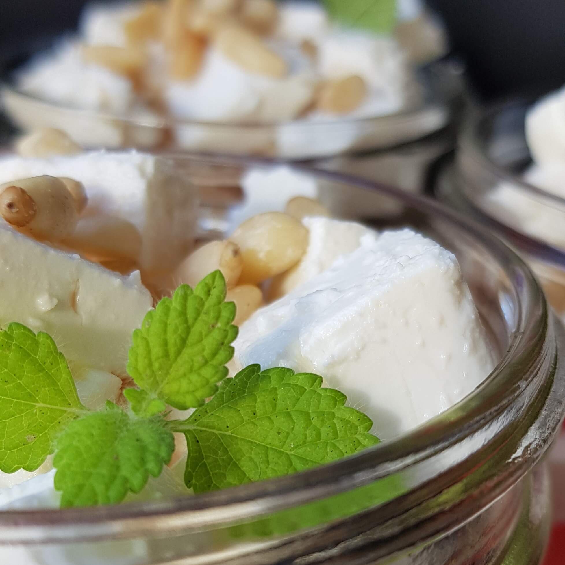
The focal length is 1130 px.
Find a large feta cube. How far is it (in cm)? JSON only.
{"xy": [378, 331], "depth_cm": 9.5}
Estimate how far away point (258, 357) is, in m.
0.097
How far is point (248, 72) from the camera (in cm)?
16.2
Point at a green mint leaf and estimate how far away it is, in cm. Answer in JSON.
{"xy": [269, 429], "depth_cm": 8.9}
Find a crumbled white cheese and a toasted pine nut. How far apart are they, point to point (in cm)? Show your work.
Crumbled white cheese: pixel (76, 82), depth: about 16.6 cm
Toasted pine nut: pixel (270, 245), depth: about 11.0 cm
Gap across the image: about 3.9 cm
Depth gap = 16.6 - 11.0 = 5.6 cm
Total distance = sqrt(gap across the image^2 + depth gap^2) = sqrt(3.9^2 + 5.6^2) = 6.8 cm
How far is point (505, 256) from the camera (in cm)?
10.9
